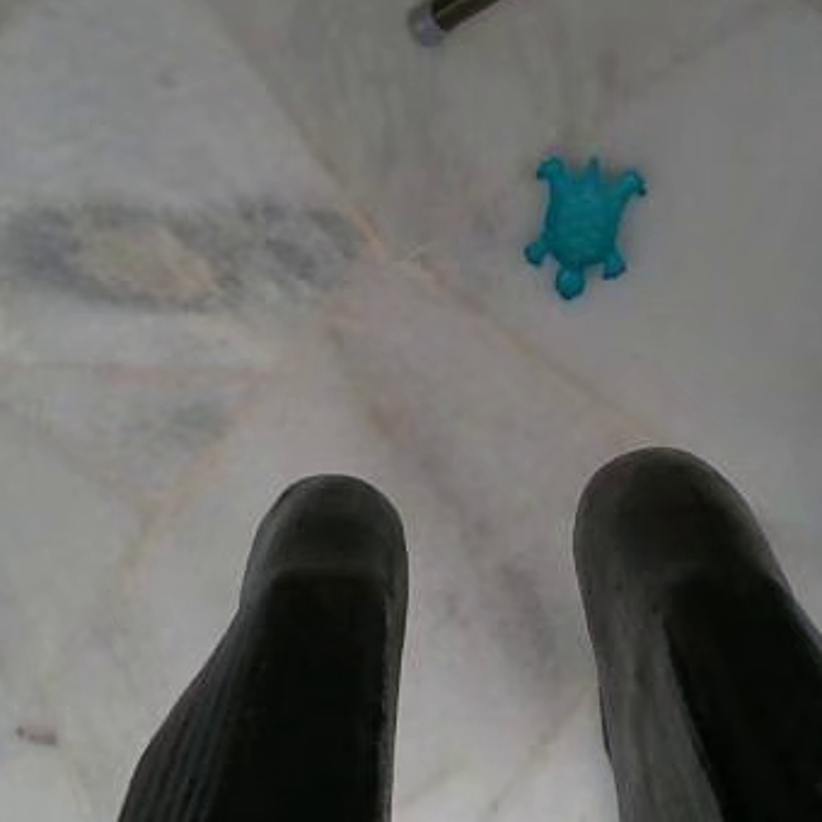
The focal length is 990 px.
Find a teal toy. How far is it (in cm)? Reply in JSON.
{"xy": [591, 201], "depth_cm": 64.9}
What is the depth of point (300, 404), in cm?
69.3
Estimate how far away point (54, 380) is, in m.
0.72
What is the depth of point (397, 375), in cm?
68.3
